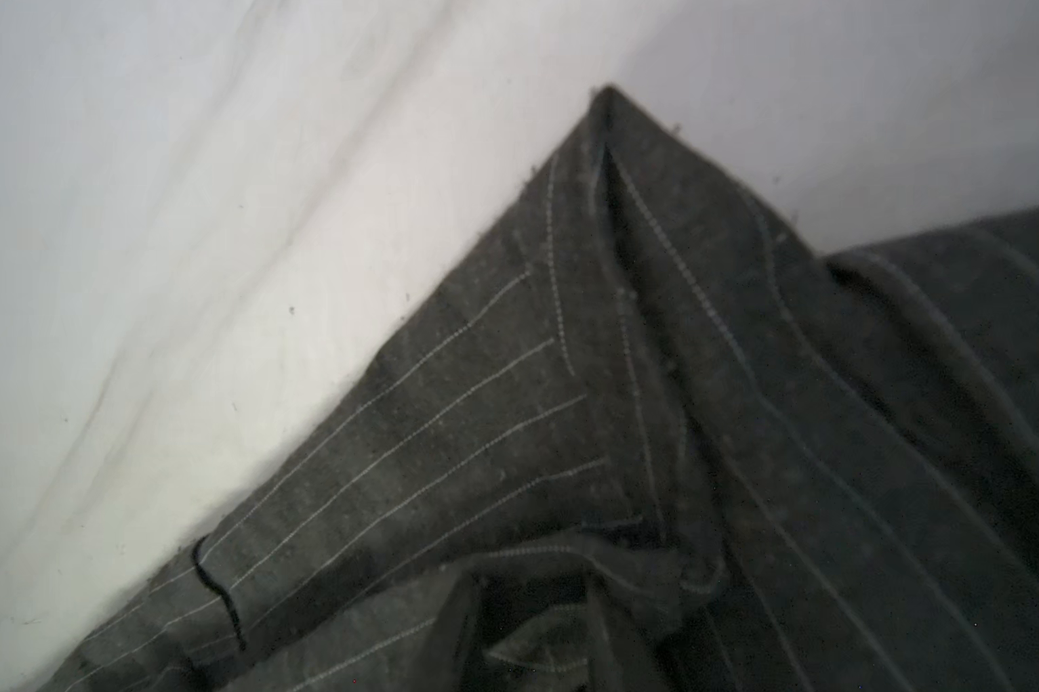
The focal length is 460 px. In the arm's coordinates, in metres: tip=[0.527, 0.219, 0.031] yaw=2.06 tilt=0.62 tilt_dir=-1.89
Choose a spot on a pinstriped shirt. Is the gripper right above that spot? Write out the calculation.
Pinstriped shirt: pixel (590, 404)
Going straight down, the gripper lands at: (525, 602)
Offset right in the image ≈ 0.010 m
Offset up in the image ≈ 0.039 m
Image right, in the arm's axes = (cos(yaw), sin(yaw)) = (cos(2.06), sin(2.06)) = (-0.470, 0.883)
Image up, in the arm's axes = (-sin(yaw), cos(yaw)) = (-0.883, -0.470)
Move = offset right * image right + offset up * image up = 0.010 * (-0.470, 0.883) + 0.039 * (-0.883, -0.470) = (-0.039, -0.009) m
New position = tip + move = (0.527, 0.219) + (-0.039, -0.009) = (0.488, 0.210) m
Length of the move = sqrt((-0.039)^2 + (-0.009)^2) = 0.040 m
Lined up (within 0.02 m)? 0.040 >= 0.02, so no
